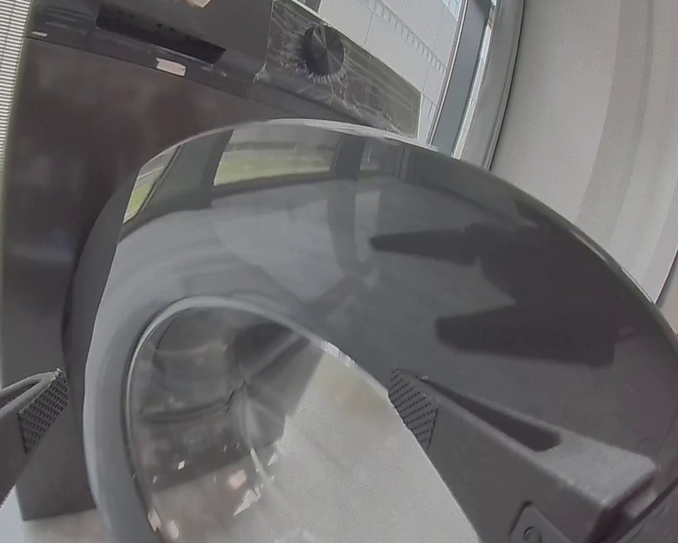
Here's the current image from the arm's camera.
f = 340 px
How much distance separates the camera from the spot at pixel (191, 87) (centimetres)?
25.5
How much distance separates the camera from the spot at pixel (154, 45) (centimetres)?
20.9
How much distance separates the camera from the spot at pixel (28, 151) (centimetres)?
17.5
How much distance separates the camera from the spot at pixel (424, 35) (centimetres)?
157.9
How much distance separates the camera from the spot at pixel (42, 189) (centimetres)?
19.7
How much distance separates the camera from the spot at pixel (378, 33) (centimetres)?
127.3
